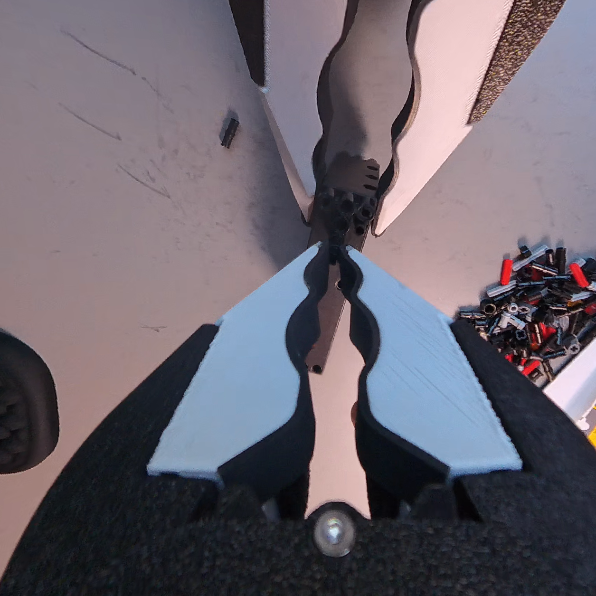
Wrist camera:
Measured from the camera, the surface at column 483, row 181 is 209 mm away.
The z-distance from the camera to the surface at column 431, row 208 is 220 mm.
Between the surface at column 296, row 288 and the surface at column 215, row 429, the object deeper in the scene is the surface at column 296, row 288.
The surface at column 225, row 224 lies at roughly 244 mm from the camera.
